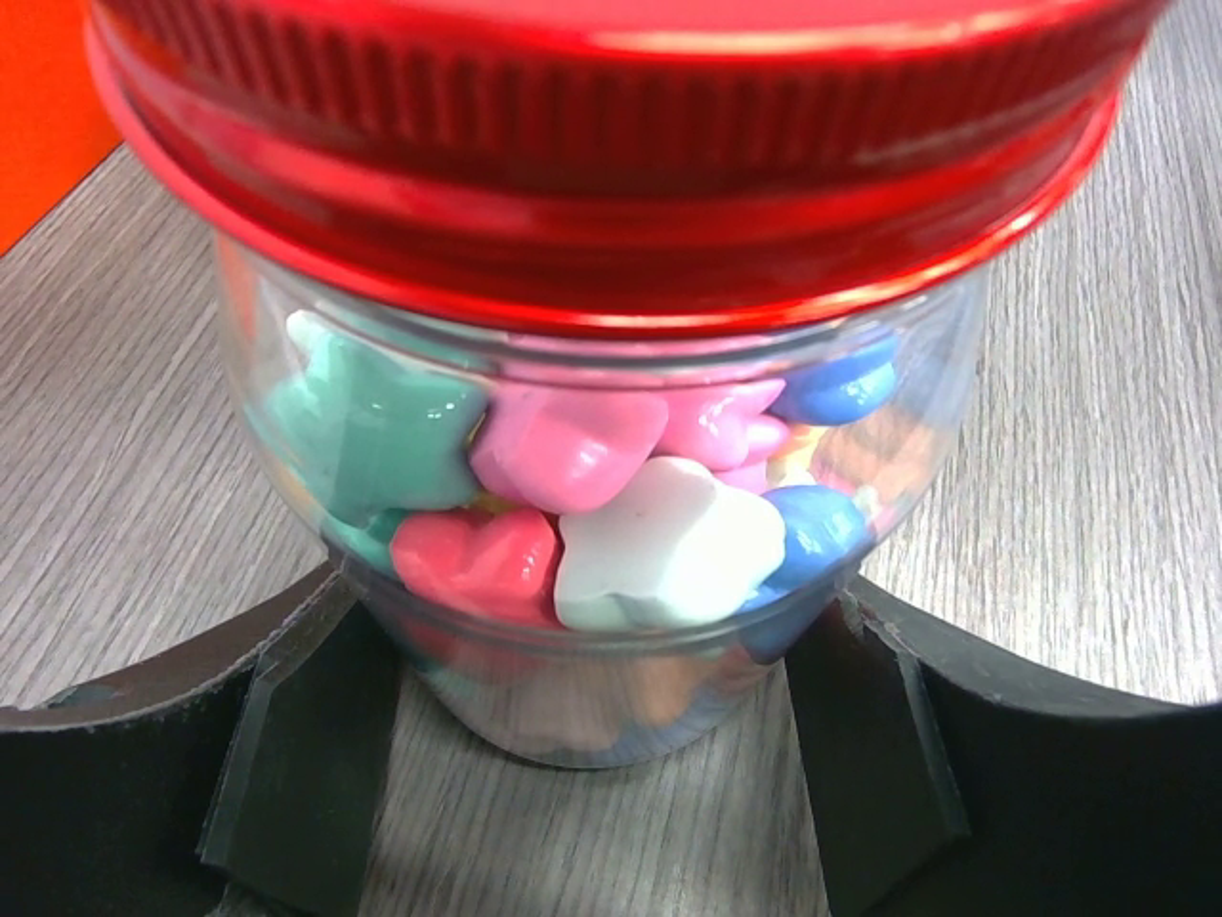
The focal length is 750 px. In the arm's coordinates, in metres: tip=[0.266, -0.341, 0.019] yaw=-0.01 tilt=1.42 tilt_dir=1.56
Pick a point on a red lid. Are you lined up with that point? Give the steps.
Red lid: pixel (579, 167)
Going straight down, the gripper lands at: (595, 569)
Gap right in the picture ≈ -0.001 m
Gap up in the picture ≈ -0.022 m (as if seen from straight overhead; perspective puts the point's pixel above the landing spot)
Picture right, in the arm's axes = (cos(yaw), sin(yaw)) = (cos(-0.01), sin(-0.01)) = (1.000, -0.010)
Picture up, in the arm's axes = (-sin(yaw), cos(yaw)) = (0.010, 1.000)
Move = gap right · picture right + gap up · picture up = -0.001 · (1.000, -0.010) + (-0.022) · (0.010, 1.000) = (-0.001, -0.022) m
New position = tip + move = (0.266, -0.341) + (-0.001, -0.022) = (0.265, -0.363) m
Length of the move = √((-0.001)² + (-0.022)²) = 0.022 m
Lined up (within 0.02 m)? 0.022 ≥ 0.02, so no
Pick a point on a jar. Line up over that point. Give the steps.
Jar: pixel (604, 295)
Going straight down, the gripper lands at: (595, 569)
Gap right in the picture ≈ 0.000 m
Gap up in the picture ≈ -0.024 m (as if seen from straight overhead; perspective puts the point's pixel above the landing spot)
Picture right, in the arm's axes = (cos(yaw), sin(yaw)) = (cos(-0.01), sin(-0.01)) = (1.000, -0.010)
Picture up, in the arm's axes = (-sin(yaw), cos(yaw)) = (0.010, 1.000)
Move = gap right · picture right + gap up · picture up = 0.000 · (1.000, -0.010) + (-0.024) · (0.010, 1.000) = (0.000, -0.024) m
New position = tip + move = (0.266, -0.341) + (0.000, -0.024) = (0.266, -0.365) m
Length of the move = √(0.000² + (-0.024)²) = 0.024 m
Lined up to begin with (within 0.02 m)? 0.024 ≥ 0.02, so no
